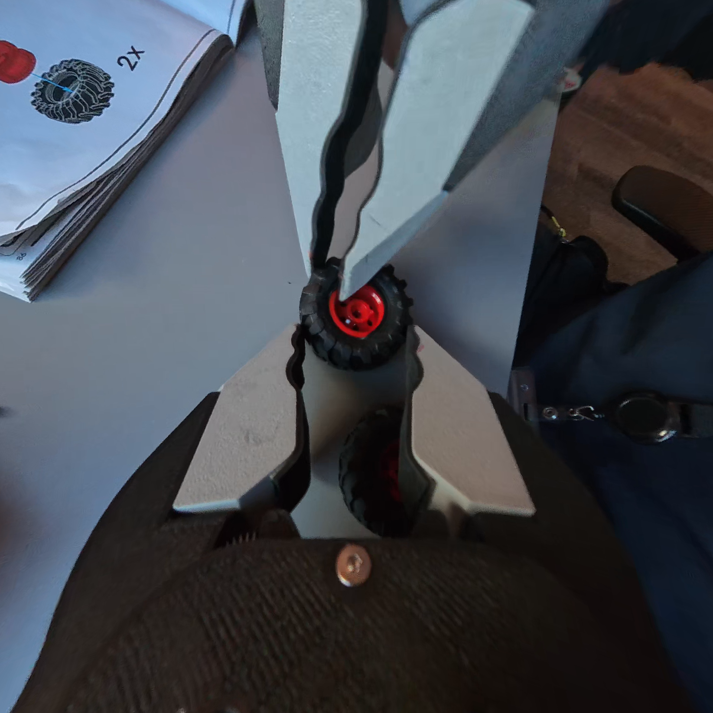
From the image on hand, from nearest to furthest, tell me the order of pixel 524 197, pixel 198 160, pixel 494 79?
pixel 494 79
pixel 198 160
pixel 524 197

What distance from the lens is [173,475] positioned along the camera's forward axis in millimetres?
68

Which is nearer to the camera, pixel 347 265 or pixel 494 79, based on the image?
pixel 494 79

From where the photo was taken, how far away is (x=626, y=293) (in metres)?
0.229

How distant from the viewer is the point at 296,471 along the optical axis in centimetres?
7.1

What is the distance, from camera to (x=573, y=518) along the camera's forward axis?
60 mm

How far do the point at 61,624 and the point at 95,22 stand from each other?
10.69 inches

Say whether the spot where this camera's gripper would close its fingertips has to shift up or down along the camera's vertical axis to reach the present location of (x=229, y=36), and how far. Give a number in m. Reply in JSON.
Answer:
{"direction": "up", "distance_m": 0.186}

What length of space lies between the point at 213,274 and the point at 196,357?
0.045 m

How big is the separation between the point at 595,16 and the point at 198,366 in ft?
0.553

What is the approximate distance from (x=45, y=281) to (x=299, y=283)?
0.114 meters

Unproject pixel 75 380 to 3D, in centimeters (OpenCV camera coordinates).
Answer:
(-12.2, 1.0, 13.0)

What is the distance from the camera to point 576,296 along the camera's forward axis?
0.313 metres

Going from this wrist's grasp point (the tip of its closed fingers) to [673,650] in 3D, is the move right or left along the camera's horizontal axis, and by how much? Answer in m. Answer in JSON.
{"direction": "right", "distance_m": 0.173}

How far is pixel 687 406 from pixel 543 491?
170 mm

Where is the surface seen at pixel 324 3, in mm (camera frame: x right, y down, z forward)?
(-9, -94, 80)

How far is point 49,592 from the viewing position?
0.110 m

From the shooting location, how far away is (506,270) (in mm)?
199

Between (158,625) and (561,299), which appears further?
(561,299)

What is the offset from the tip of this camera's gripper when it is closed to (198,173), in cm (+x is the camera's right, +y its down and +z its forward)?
(-8.9, -8.7, 1.6)

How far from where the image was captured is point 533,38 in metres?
0.070

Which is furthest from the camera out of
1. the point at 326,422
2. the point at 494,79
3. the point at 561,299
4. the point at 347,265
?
the point at 561,299

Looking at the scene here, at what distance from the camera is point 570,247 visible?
32.9cm

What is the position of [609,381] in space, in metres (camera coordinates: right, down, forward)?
(0.170, 0.017, 0.201)

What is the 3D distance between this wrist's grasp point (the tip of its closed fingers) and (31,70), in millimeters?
214

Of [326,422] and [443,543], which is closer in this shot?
[443,543]

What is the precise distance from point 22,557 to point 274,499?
0.398 feet
